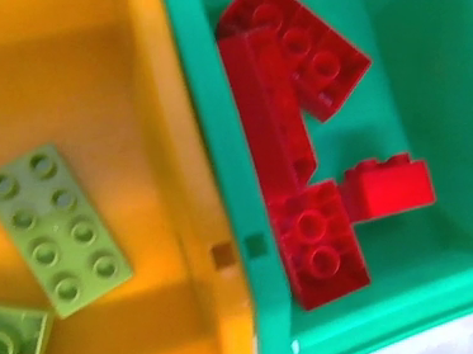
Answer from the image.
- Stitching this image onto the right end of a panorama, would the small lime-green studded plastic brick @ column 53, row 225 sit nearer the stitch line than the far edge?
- Yes.
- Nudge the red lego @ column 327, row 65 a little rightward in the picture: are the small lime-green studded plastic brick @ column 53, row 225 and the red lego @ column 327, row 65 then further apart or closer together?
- Further apart.
